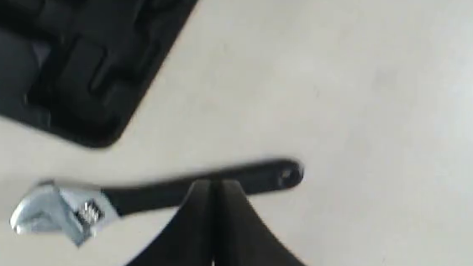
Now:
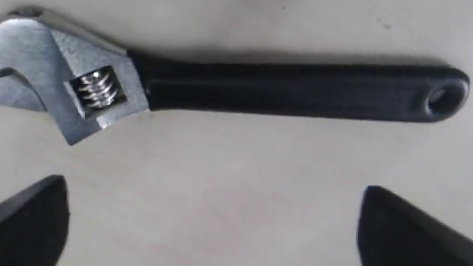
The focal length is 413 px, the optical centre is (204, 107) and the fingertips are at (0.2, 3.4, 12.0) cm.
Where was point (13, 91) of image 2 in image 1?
[43, 224]
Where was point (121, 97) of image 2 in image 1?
[101, 215]
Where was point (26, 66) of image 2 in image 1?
[48, 209]
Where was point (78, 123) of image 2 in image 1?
[80, 234]
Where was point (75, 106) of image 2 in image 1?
[76, 226]
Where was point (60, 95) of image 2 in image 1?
[68, 221]
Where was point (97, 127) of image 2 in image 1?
[91, 234]
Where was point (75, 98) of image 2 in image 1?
[76, 221]
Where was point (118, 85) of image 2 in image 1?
[99, 208]
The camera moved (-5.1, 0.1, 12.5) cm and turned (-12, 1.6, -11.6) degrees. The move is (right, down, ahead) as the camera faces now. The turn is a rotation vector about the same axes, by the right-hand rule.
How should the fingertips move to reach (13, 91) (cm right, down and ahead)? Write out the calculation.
Same point in image 1: (43, 224)
Lens distortion: small
Without the rotation = (43, 224) rotated by (12, -1.6, 11.6) degrees = (23, 101)
Shift in x = 23 − 13 = 10 px
Pixels from centre = 23 − 204 = -181 px
Depth = (focal length × move right − pixels from centre × move ahead) ÷ shift = (413 × (-5.1) − (-181) × 12.5) ÷ 10 = (-2106.3 − (-2262.5)) ÷ 10 = 156.2 ÷ 10 = 15.6 cm
Right of the camera = (x − centre x) × depth ÷ focal length = (13 − 204) × 15.6 ÷ 413 = -7.2 cm
Down from the camera = (y − centre y) × depth ÷ focal length = (91 − 107) × 15.6 ÷ 413 = -0.6 cm
From the fingertips = (right, down, depth) − fingertips = (-7.2, -0.6, 15.6) − (0.2, 3.4, 12.0) = (-7.4, -4.0, 3.6) cm
Between the fingers? no
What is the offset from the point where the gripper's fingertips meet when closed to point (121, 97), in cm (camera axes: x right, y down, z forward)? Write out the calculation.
Same point in image 1: (101, 215)
Lens distortion: small
Without the rotation = (101, 215) rotated by (12, -1.6, 11.6) degrees = (81, 104)
Shift in x = 81 − 121 = -40 px
Pixels from centre = 81 − 204 = -123 px
Depth = (focal length × move right − pixels from centre × move ahead) ÷ shift = (413 × (-5.1) − (-123) × 12.5) ÷ (-40) = (-2106.3 − (-1537.5)) ÷ (-40) = -568.8 ÷ (-40) = 14.2 cm
Right of the camera = (x − centre x) × depth ÷ focal length = (121 − 204) × 14.2 ÷ 413 = -2.9 cm
Down from the camera = (y − centre y) × depth ÷ focal length = (97 − 107) × 14.2 ÷ 413 = -0.3 cm
From the fingertips = (right, down, depth) − fingertips = (-2.9, -0.3, 14.2) − (0.2, 3.4, 12.0) = (-3.1, -3.7, 2.2) cm
Between the fingers? no
